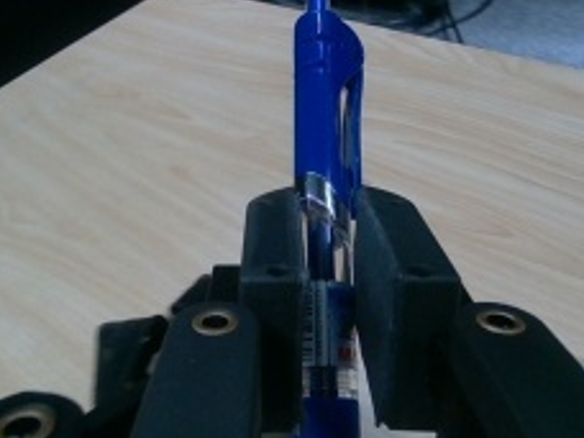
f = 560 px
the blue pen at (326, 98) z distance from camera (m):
0.130
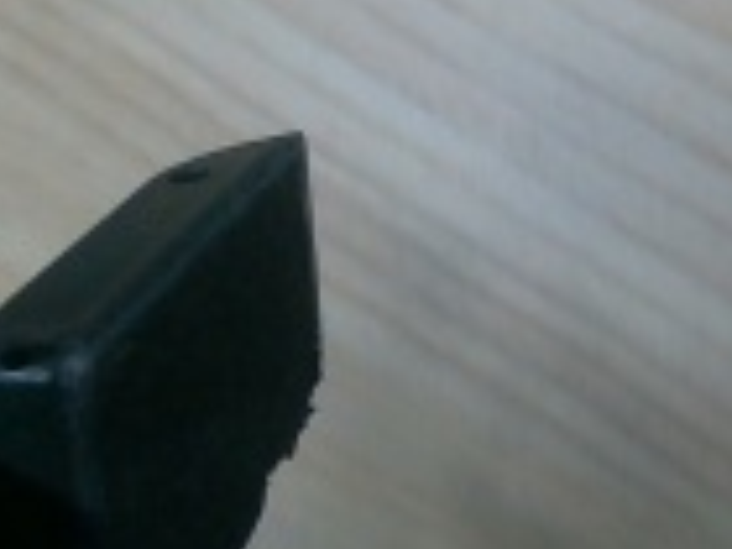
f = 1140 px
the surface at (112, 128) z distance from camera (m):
0.153
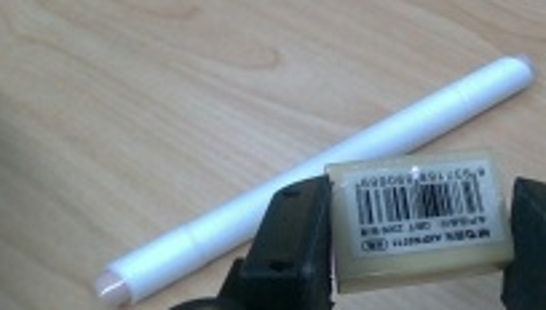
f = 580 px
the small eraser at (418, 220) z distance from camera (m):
0.097
